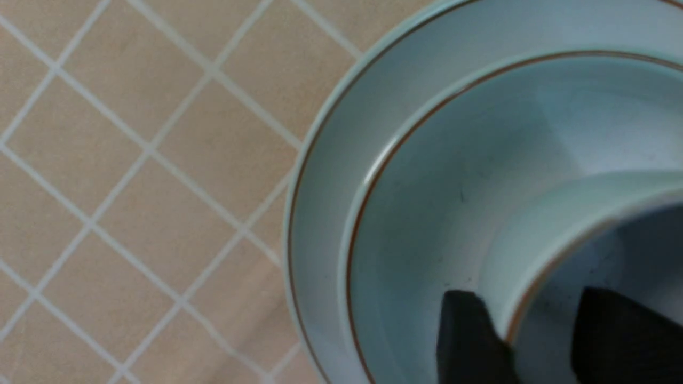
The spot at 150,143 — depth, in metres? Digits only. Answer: 0.189
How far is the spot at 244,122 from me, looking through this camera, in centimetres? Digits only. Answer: 18.5
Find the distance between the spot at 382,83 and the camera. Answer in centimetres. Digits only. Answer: 16.3
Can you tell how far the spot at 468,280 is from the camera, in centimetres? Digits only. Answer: 17.2
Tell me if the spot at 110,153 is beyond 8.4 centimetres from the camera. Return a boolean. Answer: True
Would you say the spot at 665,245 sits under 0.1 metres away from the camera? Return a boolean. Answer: False
